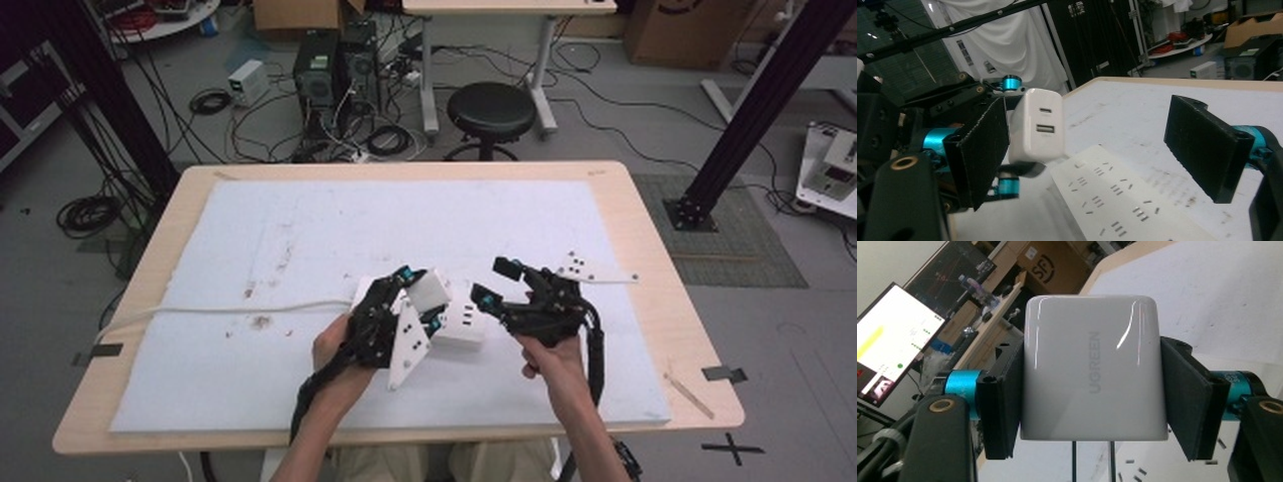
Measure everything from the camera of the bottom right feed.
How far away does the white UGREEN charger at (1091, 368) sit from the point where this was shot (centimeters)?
8.0
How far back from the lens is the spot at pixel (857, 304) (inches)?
99.7
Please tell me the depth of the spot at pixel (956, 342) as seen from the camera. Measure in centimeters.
171.4
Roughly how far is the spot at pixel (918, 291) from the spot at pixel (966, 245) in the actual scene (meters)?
0.426
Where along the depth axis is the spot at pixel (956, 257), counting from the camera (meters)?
1.674
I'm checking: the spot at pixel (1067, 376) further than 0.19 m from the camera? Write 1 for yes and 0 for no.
0
